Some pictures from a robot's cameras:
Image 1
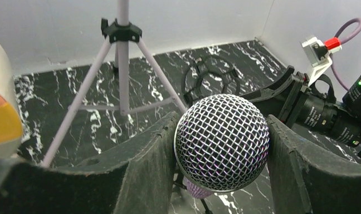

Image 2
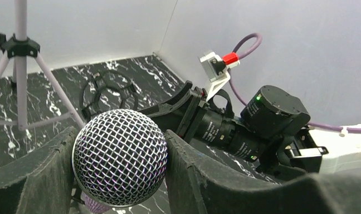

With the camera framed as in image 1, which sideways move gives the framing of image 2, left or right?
Right
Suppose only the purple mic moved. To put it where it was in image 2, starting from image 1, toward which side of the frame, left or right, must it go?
Left
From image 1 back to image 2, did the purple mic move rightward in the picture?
No
